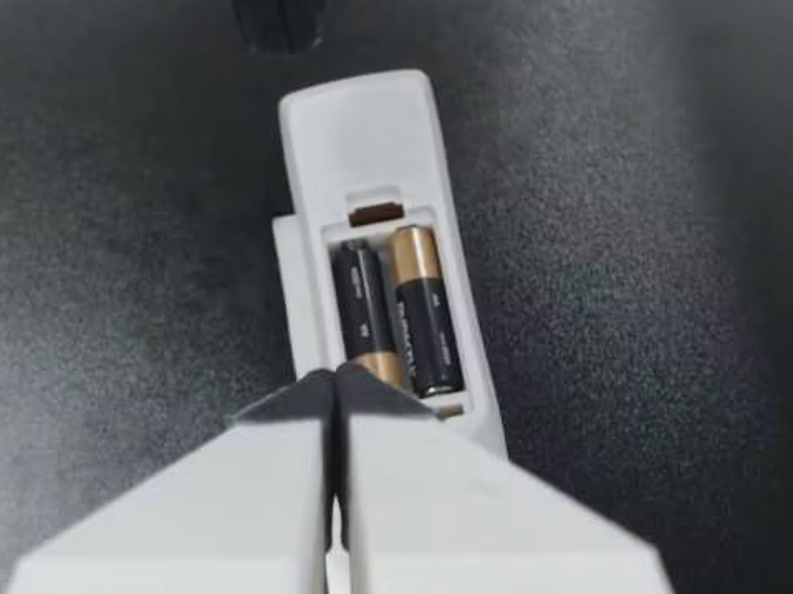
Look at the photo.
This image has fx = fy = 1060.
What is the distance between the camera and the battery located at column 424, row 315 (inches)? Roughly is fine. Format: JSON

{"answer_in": 11}

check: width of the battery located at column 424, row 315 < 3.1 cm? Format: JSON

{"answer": true}

